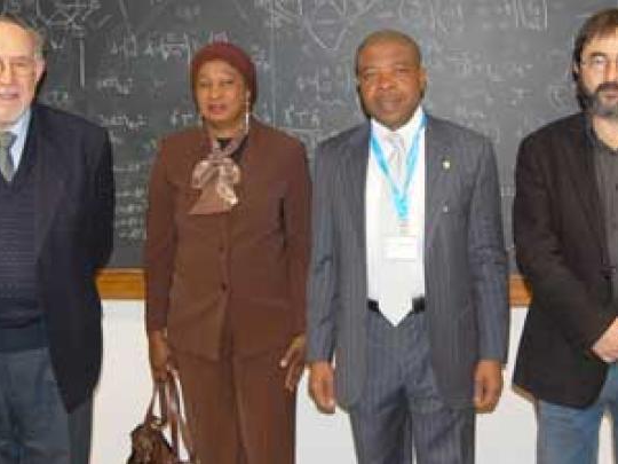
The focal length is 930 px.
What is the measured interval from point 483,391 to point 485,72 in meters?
1.35

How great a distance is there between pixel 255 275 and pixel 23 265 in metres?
0.73

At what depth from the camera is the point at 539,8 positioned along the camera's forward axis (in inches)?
137

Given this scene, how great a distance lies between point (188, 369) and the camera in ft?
10.0

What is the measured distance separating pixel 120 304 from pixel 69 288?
1.23 m

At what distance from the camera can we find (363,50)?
274cm

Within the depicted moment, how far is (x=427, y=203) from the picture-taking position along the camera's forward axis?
2.68 meters

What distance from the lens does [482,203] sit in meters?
2.70

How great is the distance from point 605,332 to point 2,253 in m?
1.68

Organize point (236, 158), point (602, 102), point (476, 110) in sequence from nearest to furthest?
point (602, 102), point (236, 158), point (476, 110)

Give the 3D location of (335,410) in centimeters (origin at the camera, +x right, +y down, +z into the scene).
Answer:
(11, 74, 384)

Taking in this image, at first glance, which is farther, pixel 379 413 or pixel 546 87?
pixel 546 87

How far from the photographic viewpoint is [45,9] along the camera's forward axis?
149 inches

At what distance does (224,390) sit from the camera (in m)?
3.05

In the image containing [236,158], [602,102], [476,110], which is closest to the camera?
[602,102]

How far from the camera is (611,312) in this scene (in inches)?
98.2

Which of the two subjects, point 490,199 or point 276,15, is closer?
point 490,199

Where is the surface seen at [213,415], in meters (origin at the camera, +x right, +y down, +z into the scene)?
(-0.32, 0.60, 3.06)

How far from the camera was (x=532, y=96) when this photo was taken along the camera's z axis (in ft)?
11.5

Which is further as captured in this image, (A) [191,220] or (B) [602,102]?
(A) [191,220]

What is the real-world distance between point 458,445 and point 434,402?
152 millimetres

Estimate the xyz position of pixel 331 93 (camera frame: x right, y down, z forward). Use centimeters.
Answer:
(9, -54, 363)

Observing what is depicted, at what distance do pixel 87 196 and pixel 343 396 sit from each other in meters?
0.98
